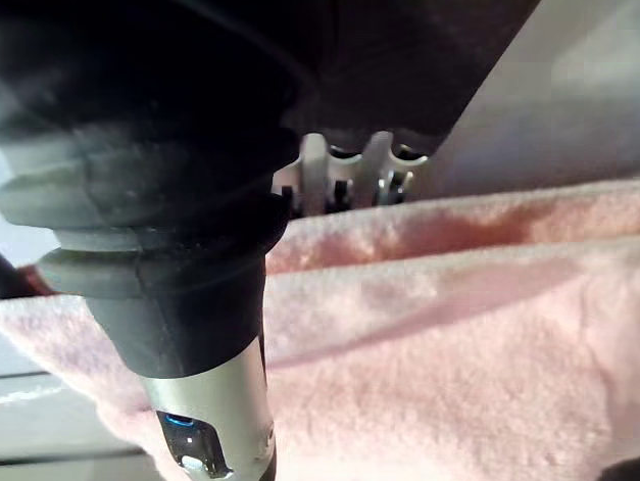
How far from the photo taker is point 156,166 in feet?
0.134

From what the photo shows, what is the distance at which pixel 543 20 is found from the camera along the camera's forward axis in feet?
0.300

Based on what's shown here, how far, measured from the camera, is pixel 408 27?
0.170 ft

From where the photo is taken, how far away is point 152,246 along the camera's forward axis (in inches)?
1.97

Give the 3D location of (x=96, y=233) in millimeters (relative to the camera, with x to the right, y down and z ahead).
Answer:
(-44, -1, 60)

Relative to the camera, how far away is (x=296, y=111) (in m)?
0.076

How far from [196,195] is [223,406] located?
0.156 feet

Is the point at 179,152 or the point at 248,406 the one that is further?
the point at 248,406

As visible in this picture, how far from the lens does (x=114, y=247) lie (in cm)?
6.0

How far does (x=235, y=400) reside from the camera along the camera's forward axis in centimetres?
6.6

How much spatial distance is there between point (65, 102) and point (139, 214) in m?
0.017

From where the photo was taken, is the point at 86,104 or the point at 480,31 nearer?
the point at 86,104

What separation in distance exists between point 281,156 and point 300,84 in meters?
0.013

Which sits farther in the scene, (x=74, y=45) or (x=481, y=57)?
(x=481, y=57)

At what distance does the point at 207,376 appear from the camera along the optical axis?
59 millimetres

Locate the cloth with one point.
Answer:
(455, 344)

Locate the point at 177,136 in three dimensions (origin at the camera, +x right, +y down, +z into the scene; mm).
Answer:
(-18, -13, 40)

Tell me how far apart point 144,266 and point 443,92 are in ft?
0.241
